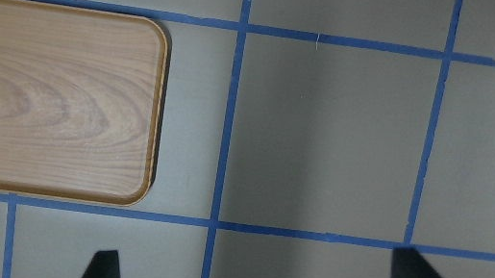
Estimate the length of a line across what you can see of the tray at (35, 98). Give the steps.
Actual size ≈ 22.1 cm
Edges: (17, 191), (40, 3)
Size in the image = √((40 - 17)² + (191 - 3)²) = 189 px
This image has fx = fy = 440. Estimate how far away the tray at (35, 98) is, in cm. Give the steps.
Depth = focal length × actual size / size in the image = 440 × 22.1 / 189 = 51.4 cm
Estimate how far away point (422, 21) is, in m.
0.511
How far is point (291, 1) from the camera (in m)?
0.504
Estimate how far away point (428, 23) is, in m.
0.512
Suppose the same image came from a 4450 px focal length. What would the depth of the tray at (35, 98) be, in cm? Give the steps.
Depth = focal length × actual size / size in the image = 4450 × 22.1 / 189 = 520.3 cm
